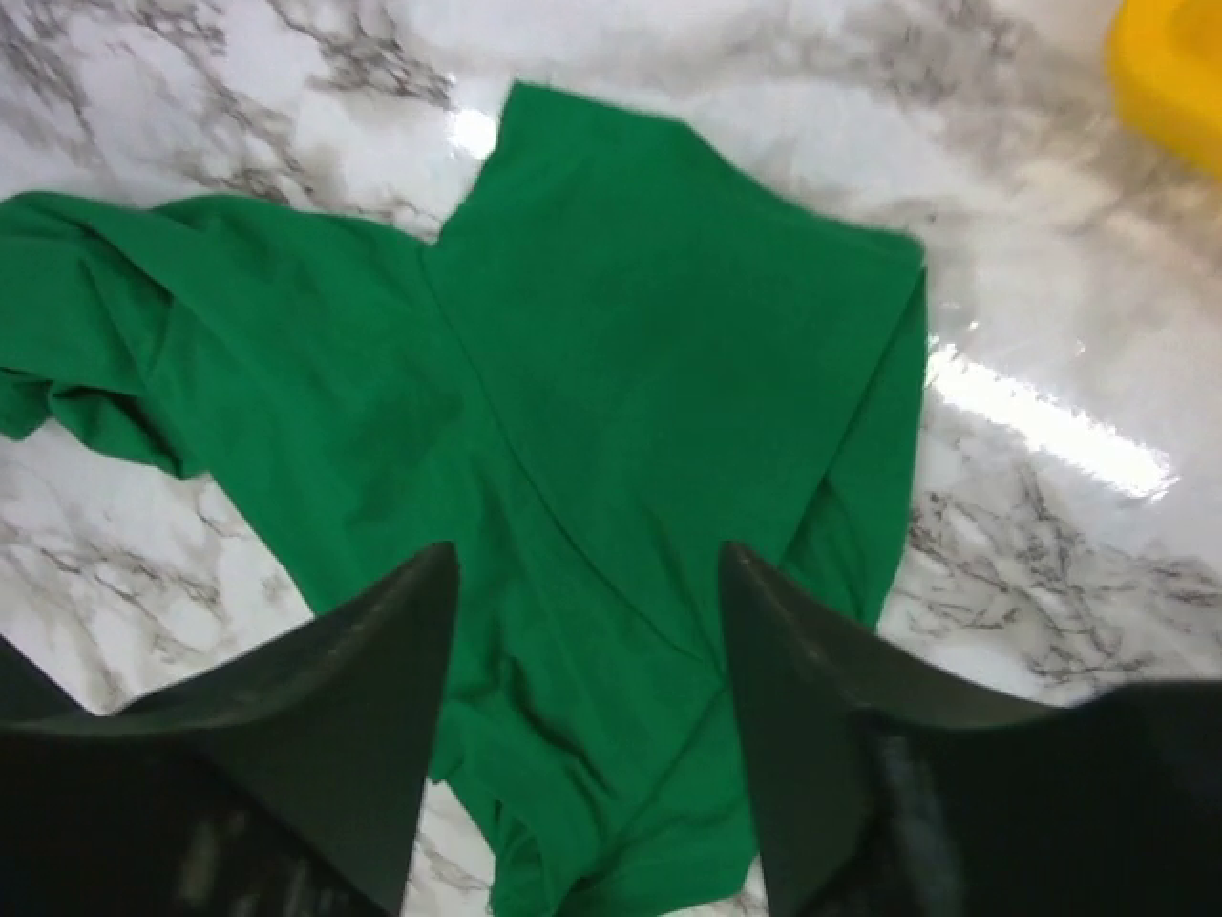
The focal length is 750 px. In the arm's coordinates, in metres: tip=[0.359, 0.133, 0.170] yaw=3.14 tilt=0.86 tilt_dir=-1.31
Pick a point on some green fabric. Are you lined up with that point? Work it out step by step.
Green fabric: pixel (638, 363)
Spot straight below the gripper: (702, 499)
Offset right in the image ≈ -0.022 m
Offset up in the image ≈ 0.049 m
Image right, in the arm's axes = (cos(yaw), sin(yaw)) = (cos(3.14), sin(3.14)) = (-1.000, 0.002)
Image up, in the arm's axes = (-sin(yaw), cos(yaw)) = (-0.002, -1.000)
Move = offset right · image right + offset up · image up = -0.022 · (-1.000, 0.002) + 0.049 · (-0.002, -1.000) = (0.022, -0.049) m
Goal = tip + move = (0.359, 0.133) + (0.022, -0.049) = (0.381, 0.084) m
Distance to move = √(0.022² + (-0.049)²) = 0.054 m
Lined up (within 0.02 m)? 0.054 ≥ 0.02, so no
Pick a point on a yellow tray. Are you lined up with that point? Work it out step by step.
Yellow tray: pixel (1165, 48)
Spot straight below the gripper: (702, 499)
Offset right in the image ≈ 0.123 m
Offset up in the image ≈ 0.115 m
Image right, in the arm's axes = (cos(yaw), sin(yaw)) = (cos(3.14), sin(3.14)) = (-1.000, 0.002)
Image up, in the arm's axes = (-sin(yaw), cos(yaw)) = (-0.002, -1.000)
Move = offset right · image right + offset up · image up = 0.123 · (-1.000, 0.002) + 0.115 · (-0.002, -1.000) = (-0.123, -0.115) m
Goal = tip + move = (0.359, 0.133) + (-0.123, -0.115) = (0.236, 0.018) m
Distance to move = √((-0.123)² + (-0.115)²) = 0.168 m
Lined up (within 0.02 m)? 0.168 ≥ 0.02, so no
